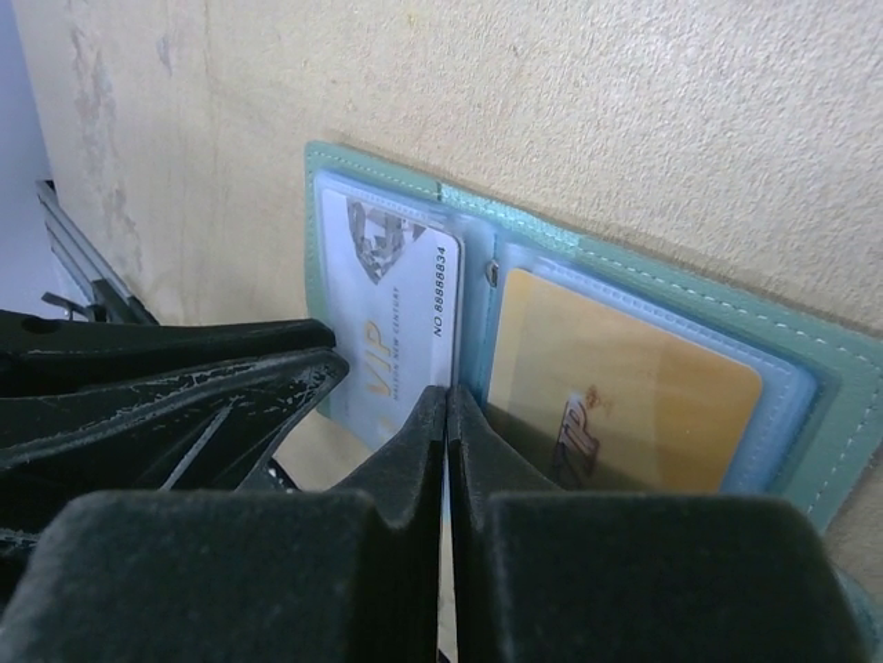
If a crop mistakenly cut the part of the grey-green folding card holder at (838, 435) out of the photo, which half was removed, right or left? right
Counting pixel rows from the top of the image, which of the thin card at (391, 265) or the gold card at (614, 404) has the lower row index? the thin card
If you reflected this image in a mirror held along its bottom edge, would the reflection show the gold card at (614, 404) to the left or right of the thin card at (391, 265)? right
Is the grey-green folding card holder at (838, 435) closest to the right or left edge of the photo? right
